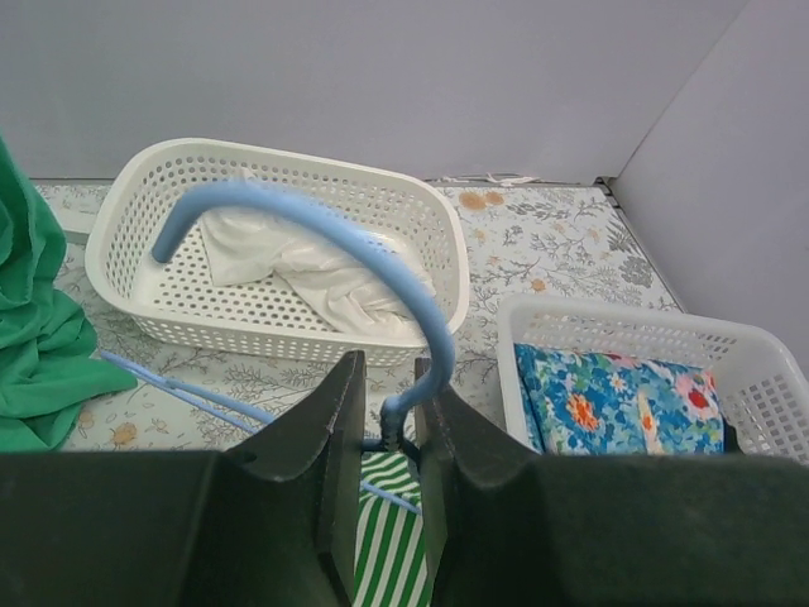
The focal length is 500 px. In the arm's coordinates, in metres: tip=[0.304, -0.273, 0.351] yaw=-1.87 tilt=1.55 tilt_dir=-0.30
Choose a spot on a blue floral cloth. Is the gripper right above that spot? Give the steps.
Blue floral cloth: pixel (594, 404)
Where the gripper would land: (282, 575)
Gap right in the image ≈ 0.273 m
Gap up in the image ≈ 0.153 m
Image right, in the arm's axes = (cos(yaw), sin(yaw)) = (cos(-1.87), sin(-1.87)) = (-0.295, -0.956)
Image up, in the arm's axes = (-sin(yaw), cos(yaw)) = (0.956, -0.295)
Move = gap right × image right + gap up × image up = 0.273 × (-0.295, -0.956) + 0.153 × (0.956, -0.295) = (0.066, -0.306) m
Target = tip + move = (0.304, -0.273) + (0.066, -0.306) = (0.370, -0.579) m
Distance to move = √(0.066² + (-0.306)²) = 0.313 m
Lined up (within 0.02 m)? 0.313 ≥ 0.02, so no
